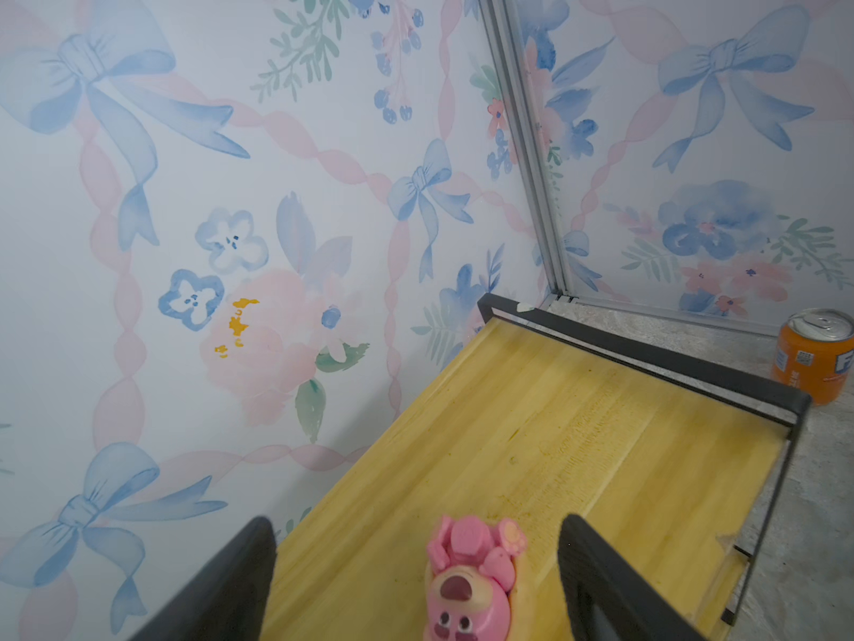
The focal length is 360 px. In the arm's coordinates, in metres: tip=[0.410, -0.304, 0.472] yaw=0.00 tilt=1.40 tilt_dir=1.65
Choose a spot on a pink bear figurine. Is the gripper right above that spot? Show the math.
Pink bear figurine: at (466, 588)
Going straight down, the gripper lands at: (509, 635)
Gap right in the image ≈ -0.013 m
Gap up in the image ≈ 0.014 m
Image right, in the arm's axes = (cos(yaw), sin(yaw)) = (cos(0.00), sin(0.00)) = (1.000, 0.000)
Image up, in the arm's axes = (-sin(yaw), cos(yaw)) = (0.000, 1.000)
Move = gap right * image right + gap up * image up = -0.013 * (1.000, 0.000) + 0.014 * (0.000, 1.000) = (-0.013, 0.014) m
Goal = tip + move = (0.410, -0.304) + (-0.013, 0.014) = (0.397, -0.290) m
Length of the move = sqrt((-0.013)^2 + 0.014^2) = 0.019 m
Lined up (within 0.02 m)? 0.019 < 0.02, so yes
